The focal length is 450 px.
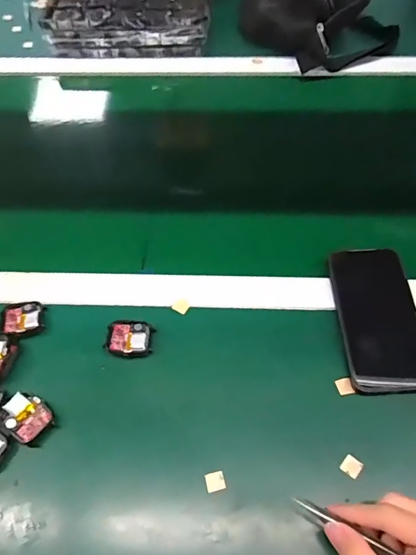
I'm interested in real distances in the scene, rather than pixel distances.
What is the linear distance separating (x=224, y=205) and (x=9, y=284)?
54.1 cm

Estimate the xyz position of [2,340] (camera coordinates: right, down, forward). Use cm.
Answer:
(-20.2, 6.3, 44.4)

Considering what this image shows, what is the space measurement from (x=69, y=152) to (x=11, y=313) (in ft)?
2.197

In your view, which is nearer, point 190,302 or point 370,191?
point 190,302

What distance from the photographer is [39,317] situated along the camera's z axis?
1.542ft

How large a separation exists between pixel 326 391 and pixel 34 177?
2.880 feet

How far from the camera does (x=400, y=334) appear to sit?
1.433 feet

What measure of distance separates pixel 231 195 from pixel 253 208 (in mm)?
60

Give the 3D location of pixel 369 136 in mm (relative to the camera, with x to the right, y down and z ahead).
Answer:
(215, -185, 610)

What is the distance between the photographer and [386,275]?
0.466 m

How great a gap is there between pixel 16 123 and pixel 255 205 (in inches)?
20.62

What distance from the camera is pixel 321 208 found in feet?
2.423

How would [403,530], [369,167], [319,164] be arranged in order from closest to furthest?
[403,530] < [369,167] < [319,164]

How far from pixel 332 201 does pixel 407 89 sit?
295mm

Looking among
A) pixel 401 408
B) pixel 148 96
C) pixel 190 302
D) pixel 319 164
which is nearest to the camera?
pixel 401 408

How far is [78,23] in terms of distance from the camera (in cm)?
75.7

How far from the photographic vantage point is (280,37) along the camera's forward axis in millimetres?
730

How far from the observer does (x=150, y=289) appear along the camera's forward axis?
48.7cm

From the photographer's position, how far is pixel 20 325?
18.18 inches

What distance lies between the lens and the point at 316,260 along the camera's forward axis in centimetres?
52.1

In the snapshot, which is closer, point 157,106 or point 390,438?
point 390,438

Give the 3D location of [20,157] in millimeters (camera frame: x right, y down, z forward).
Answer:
(-407, -259, 1022)

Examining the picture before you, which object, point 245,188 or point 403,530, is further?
point 245,188
